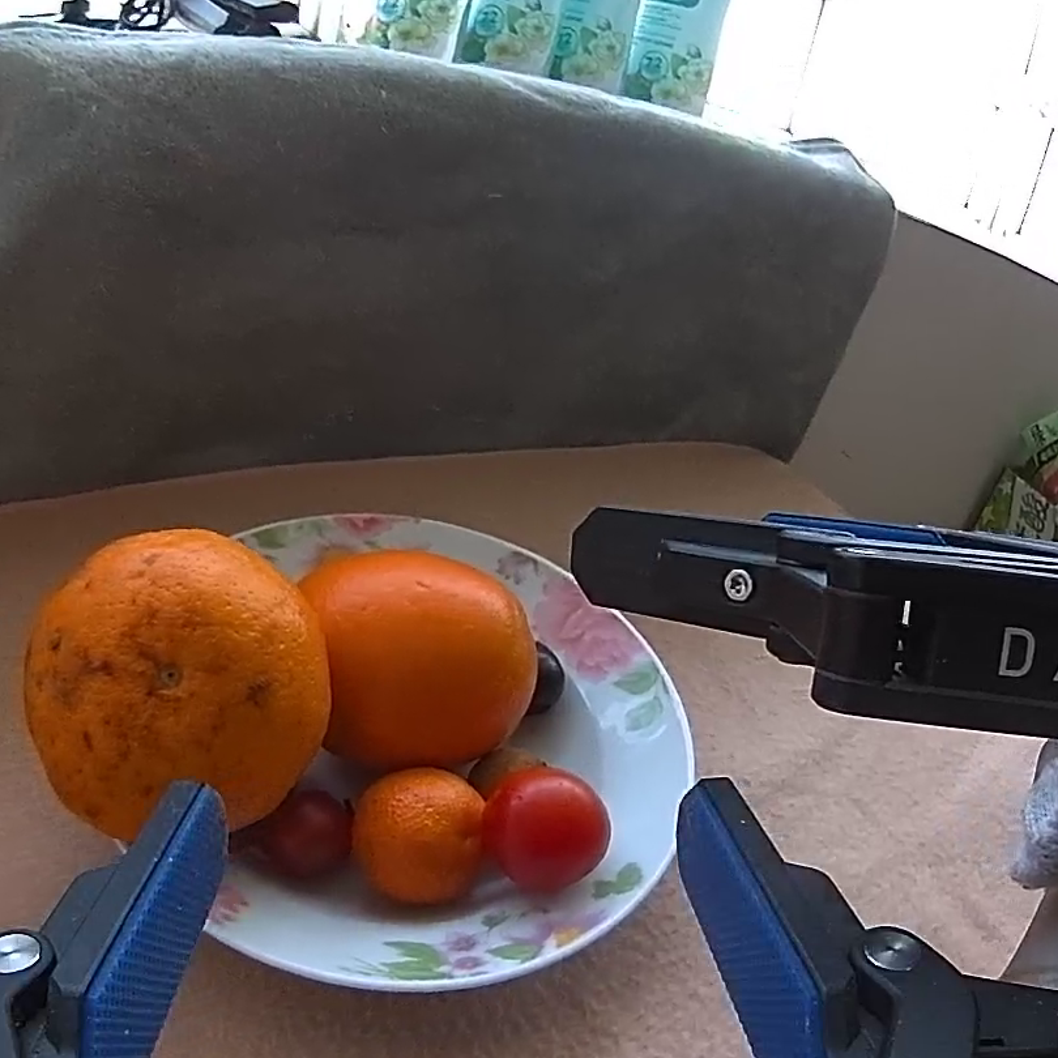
Prompt: Quick one: tapping the rough large orange at pixel 174,658 to move it farther from the red tomato at pixel 544,823. right or left side, as seen in the image?
Response: Right.

Prompt: In a mirror-image copy of this photo, is the red tomato at pixel 544,823 to the left or right of the rough large orange at pixel 174,658?
Response: Left.

